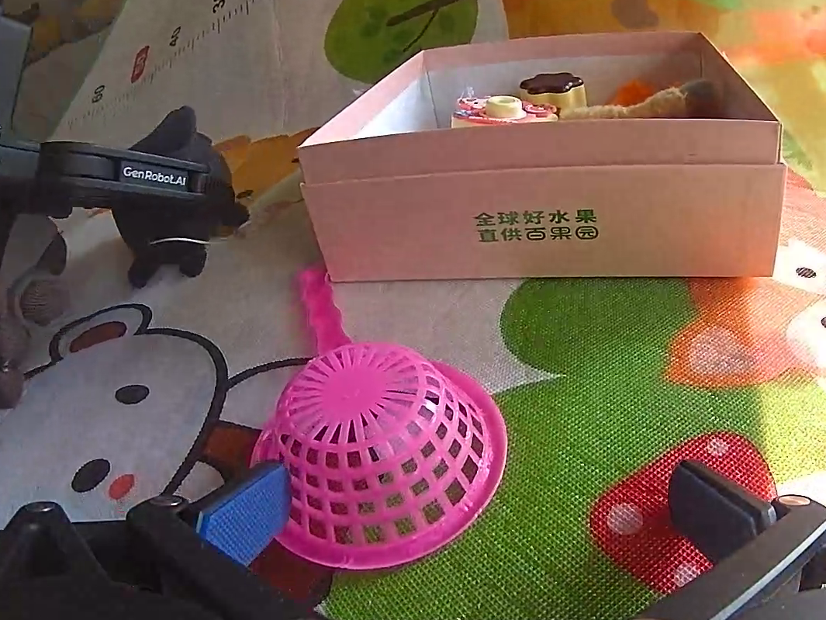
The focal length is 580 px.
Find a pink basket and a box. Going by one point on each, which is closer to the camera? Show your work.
Pink basket: at (389, 442), depth ≈ 13.0 cm
Box: at (406, 197), depth ≈ 22.8 cm
Comparison: 13.0 < 22.8
Answer: pink basket
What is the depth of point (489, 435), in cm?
14.6
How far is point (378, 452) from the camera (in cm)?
12.9
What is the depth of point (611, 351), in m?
0.20
